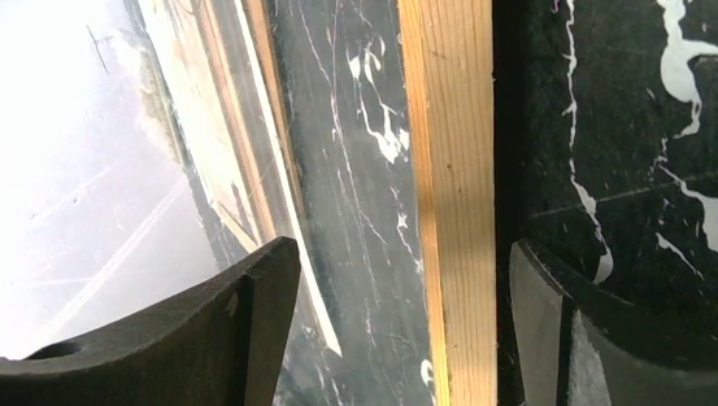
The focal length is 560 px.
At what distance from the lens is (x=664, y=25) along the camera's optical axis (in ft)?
0.292

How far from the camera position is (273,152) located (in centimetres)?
31.9

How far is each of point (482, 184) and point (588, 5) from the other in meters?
0.047

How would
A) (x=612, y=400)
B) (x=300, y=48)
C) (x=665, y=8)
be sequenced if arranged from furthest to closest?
(x=300, y=48) → (x=665, y=8) → (x=612, y=400)

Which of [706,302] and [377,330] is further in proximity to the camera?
[377,330]

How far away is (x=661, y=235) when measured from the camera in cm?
10.6

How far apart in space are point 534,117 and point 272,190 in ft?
0.795

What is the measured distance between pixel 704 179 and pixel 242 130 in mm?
304

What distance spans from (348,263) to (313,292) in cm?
7.3

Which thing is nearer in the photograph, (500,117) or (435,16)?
(435,16)

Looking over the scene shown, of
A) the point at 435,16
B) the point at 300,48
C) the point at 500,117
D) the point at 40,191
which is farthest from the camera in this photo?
the point at 40,191

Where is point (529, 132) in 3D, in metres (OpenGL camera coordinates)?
(0.041, 0.017, -0.130)

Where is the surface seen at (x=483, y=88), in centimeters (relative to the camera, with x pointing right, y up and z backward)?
(2.8, 2.5, -12.1)

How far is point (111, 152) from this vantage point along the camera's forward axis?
2.389 ft

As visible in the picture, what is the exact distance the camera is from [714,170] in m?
0.090

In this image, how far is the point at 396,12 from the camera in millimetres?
163

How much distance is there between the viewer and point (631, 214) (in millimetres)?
111

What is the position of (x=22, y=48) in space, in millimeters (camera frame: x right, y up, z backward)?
(-367, 171, -660)

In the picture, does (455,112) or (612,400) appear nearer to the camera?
(612,400)

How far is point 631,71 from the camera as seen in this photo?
0.098 metres

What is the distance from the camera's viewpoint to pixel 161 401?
77 millimetres

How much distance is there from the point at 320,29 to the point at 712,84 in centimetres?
15.5

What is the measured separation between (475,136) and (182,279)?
2.460ft
